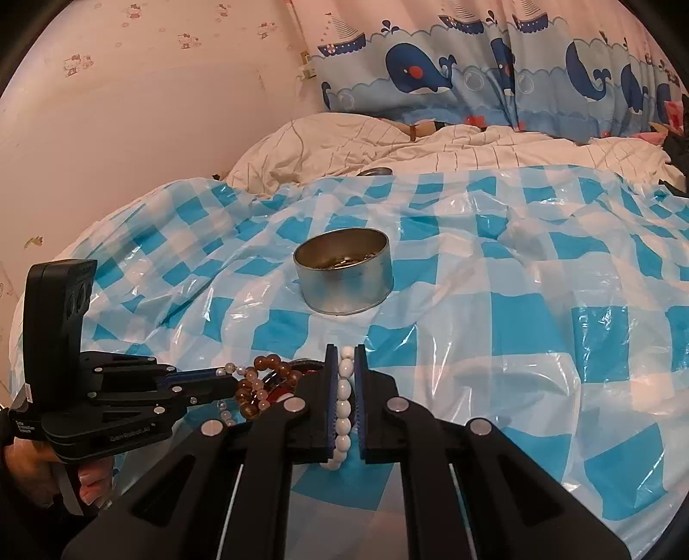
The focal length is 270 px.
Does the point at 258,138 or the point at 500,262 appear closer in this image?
the point at 500,262

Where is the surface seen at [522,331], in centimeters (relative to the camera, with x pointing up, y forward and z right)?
(-2.8, 14.4, 11.6)

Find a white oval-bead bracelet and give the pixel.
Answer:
(343, 413)

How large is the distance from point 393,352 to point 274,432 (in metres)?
0.13

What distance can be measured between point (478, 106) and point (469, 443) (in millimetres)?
1042

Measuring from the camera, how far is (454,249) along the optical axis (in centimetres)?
29.4

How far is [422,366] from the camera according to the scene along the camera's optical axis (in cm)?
17.0

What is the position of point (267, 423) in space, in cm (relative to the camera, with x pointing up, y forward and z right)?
(-3.9, 6.6, -2.2)

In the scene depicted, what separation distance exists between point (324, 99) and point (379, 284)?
1.06 m

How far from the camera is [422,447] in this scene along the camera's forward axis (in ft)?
0.18

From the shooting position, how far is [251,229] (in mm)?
453

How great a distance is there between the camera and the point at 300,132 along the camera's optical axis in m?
0.83

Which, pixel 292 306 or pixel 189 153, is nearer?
pixel 292 306

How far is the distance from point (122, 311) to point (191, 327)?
0.443ft

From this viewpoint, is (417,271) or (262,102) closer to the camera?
(417,271)

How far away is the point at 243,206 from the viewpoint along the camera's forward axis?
0.58 metres

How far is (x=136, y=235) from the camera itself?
14.68 inches

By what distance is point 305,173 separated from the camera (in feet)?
2.63
